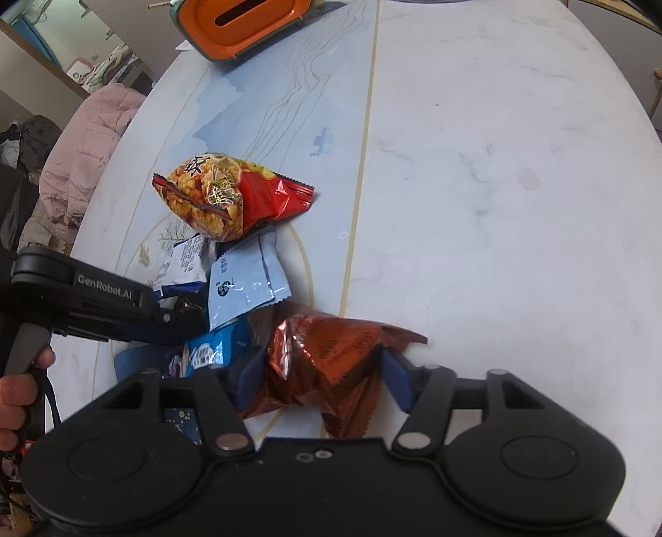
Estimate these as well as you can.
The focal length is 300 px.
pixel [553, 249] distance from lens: 164 millimetres.
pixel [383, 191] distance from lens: 220 millimetres.
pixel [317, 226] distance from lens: 231 millimetres.
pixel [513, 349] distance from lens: 158 millimetres.
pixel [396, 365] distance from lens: 110 millimetres.
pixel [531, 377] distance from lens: 149 millimetres.
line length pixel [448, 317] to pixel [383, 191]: 103 millimetres.
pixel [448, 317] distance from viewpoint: 179 millimetres.
